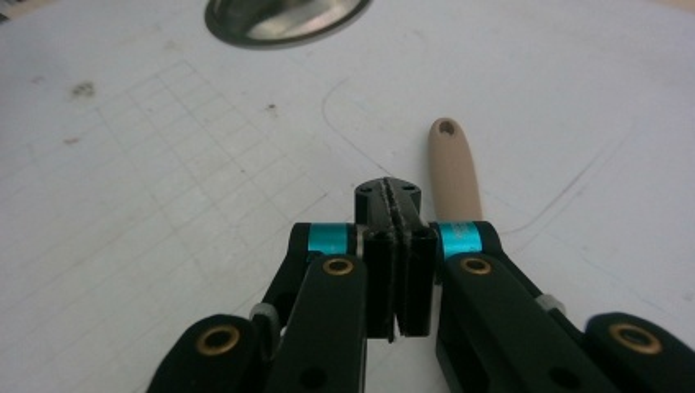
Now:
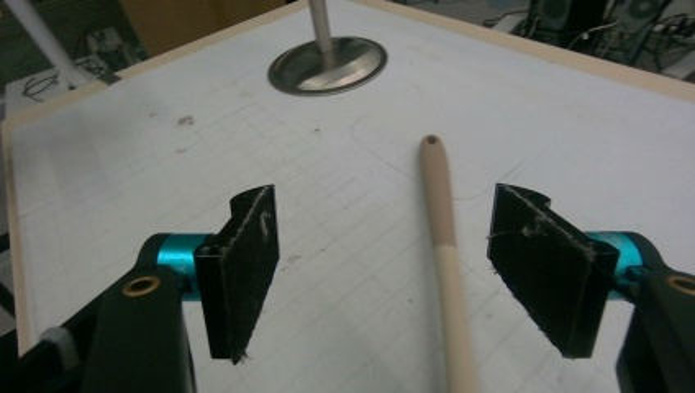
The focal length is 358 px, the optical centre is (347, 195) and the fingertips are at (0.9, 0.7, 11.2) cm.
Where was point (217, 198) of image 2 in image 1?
[117, 228]
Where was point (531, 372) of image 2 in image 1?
out of view
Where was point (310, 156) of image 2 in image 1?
[261, 152]
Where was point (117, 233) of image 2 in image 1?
out of view
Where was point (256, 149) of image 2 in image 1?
[182, 140]
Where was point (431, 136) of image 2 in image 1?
[446, 122]
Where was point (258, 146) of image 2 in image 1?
[184, 134]
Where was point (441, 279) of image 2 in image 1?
out of view
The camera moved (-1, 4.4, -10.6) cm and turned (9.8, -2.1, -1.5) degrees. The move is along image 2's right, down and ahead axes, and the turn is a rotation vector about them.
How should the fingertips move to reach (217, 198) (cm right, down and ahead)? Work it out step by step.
Match in image 1: (117, 228)
Lens distortion: small
Without the rotation = (117, 228) rotated by (-9.8, 2.1, 1.5) degrees = (127, 284)
Shift in x = 127 - 217 = -90 px
Pixels from centre = 127 - 347 = -220 px
Depth = (focal length * move right - pixels from centre * move ahead) / shift = (358 * (-1) - (-220) * (-10.6)) / (-90) = (-358 - 2332) / (-90) = -2690 / (-90) = 29.9 cm
Right of the camera = (x - centre x) * depth / focal length = (217 - 347) * 29.9 / 358 = -10.9 cm
Down from the camera = (y - centre y) * depth / focal length = (198 - 195) * 29.9 / 358 = 0.3 cm
From the fingertips = (right, down, depth) - fingertips = (-10.9, 0.3, 29.9) - (0.9, 0.7, 11.2) = (-11.8, -0.4, 18.7) cm
Between the fingers? no
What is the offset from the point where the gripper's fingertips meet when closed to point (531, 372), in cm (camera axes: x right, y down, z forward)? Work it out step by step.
Match in image 1: out of view, so can't triangulate
Depth by eye ≈ 17.8 cm
Right of the camera ≈ 9.3 cm
Down from the camera ≈ 8.9 cm
From the fingertips = (right, down, depth) - fingertips = (9.3, 8.9, 17.8) - (0.9, 0.7, 11.2) = (8.4, 8.2, 6.6) cm
Between the fingers? no
